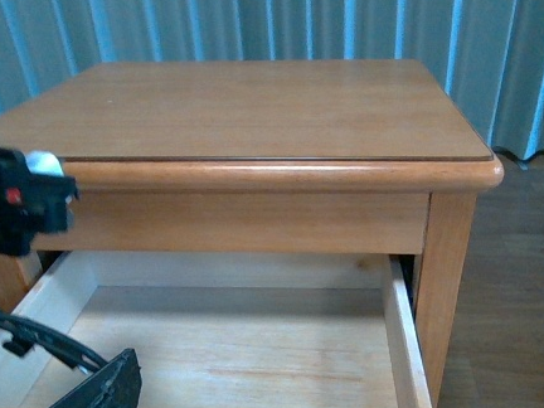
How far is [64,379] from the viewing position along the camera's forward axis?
464 mm

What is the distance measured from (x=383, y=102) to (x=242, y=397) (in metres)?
0.330

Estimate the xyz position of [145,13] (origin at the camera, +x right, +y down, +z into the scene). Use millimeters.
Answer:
(-356, -537, 1487)

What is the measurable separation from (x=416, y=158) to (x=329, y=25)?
116.8 centimetres

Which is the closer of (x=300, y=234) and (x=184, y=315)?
(x=300, y=234)

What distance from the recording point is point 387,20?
1446 millimetres

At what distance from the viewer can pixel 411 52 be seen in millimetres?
1488

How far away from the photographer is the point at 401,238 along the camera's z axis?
1.389 feet

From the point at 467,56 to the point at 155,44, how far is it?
91.4 centimetres

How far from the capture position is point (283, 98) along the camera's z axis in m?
0.559

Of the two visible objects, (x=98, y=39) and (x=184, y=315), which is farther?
(x=98, y=39)

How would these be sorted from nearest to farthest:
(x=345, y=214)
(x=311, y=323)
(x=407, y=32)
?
(x=345, y=214) → (x=311, y=323) → (x=407, y=32)

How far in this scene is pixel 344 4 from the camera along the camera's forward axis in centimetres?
143.2

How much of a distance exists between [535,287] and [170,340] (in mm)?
835

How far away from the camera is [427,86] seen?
589mm

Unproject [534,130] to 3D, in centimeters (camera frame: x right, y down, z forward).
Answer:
(82.7, -23.2, 155.6)

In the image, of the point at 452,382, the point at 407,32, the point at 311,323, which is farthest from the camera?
the point at 407,32

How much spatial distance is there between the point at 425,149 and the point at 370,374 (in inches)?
8.19

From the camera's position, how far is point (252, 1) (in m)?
1.450

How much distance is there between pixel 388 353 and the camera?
0.469 meters

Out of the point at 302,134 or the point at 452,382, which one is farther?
the point at 452,382

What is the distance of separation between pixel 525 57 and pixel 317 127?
1.283 m

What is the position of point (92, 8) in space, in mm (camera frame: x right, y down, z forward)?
(-501, -546, 1478)
